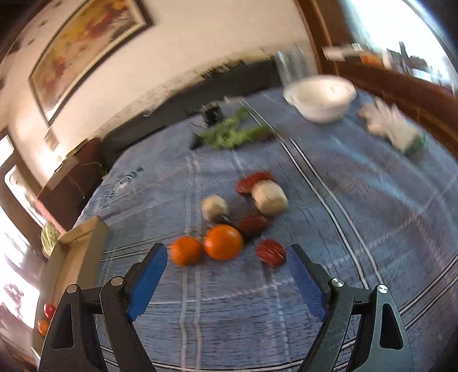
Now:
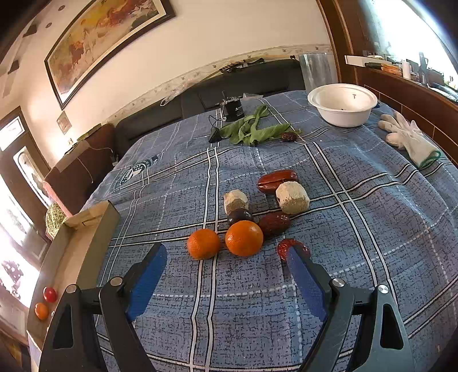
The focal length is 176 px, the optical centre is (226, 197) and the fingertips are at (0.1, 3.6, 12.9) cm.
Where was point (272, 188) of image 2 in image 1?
[250, 190]
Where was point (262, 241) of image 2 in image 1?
[243, 244]
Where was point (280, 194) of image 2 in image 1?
[257, 196]
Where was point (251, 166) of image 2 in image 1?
[230, 171]
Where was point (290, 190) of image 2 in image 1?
[266, 192]
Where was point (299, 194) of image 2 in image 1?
[276, 195]
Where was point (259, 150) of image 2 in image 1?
[238, 154]
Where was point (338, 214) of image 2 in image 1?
[318, 210]
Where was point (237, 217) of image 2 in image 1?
[217, 223]
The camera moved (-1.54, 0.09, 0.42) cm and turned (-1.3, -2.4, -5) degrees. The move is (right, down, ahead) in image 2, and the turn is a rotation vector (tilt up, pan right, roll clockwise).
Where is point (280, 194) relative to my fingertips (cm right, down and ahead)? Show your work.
Same point in image 1: (257, 196)
Lens distortion: too large to triangulate
Estimated depth ~ 17.0 cm
Right of the camera ~ 5.5 cm
Down from the camera ~ -0.3 cm
Offset = (right, down, depth) - fingertips = (5.5, -0.3, 17.0) - (0.1, 3.6, 12.9) = (5.4, -3.9, 4.1) cm
Between the fingers? no
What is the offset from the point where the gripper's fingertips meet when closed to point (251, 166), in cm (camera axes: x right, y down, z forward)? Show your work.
Same point in image 1: (230, 171)
Lens distortion: small
Corrected for the turn = (230, 171) rotated by (1.3, 2.4, 5) degrees = (240, 168)
Disparity in x = 240 - 251 = -11 px
Pixels from centre = 240 - 226 = 14 px
Depth = (focal length * move right - pixels from centre * move ahead) / disparity = (176 * (-1.54) - 14 * 0.42) / (-11) = (-271.04 - 5.88) / (-11) = -276.92 / (-11) = 25.2 cm
Right of the camera = (x - centre x) * depth / focal length = (251 - 226) * 25.2 / 176 = 3.6 cm
Down from the camera = (y - centre y) * depth / focal length = (166 - 197) * 25.2 / 176 = -4.4 cm
Offset = (right, down, depth) - fingertips = (3.6, -4.4, 25.2) - (0.1, 3.6, 12.9) = (3.5, -8.0, 12.3) cm
Between the fingers? no
